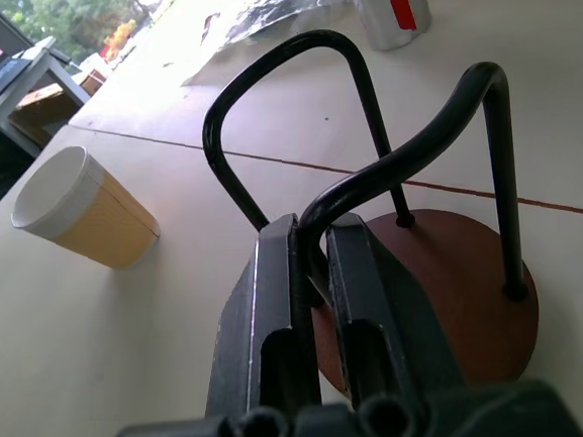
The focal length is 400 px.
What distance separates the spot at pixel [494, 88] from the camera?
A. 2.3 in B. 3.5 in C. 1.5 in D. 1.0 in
B. 3.5 in
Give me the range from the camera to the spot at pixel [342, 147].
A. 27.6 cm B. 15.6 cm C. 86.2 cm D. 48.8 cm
A. 27.6 cm
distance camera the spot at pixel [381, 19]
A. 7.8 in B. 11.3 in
B. 11.3 in
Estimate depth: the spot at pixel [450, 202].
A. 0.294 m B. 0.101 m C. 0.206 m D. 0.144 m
C. 0.206 m
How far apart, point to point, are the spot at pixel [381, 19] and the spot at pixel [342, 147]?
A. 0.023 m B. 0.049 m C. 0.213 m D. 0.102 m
D. 0.102 m
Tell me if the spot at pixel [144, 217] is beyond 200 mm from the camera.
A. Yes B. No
A. Yes
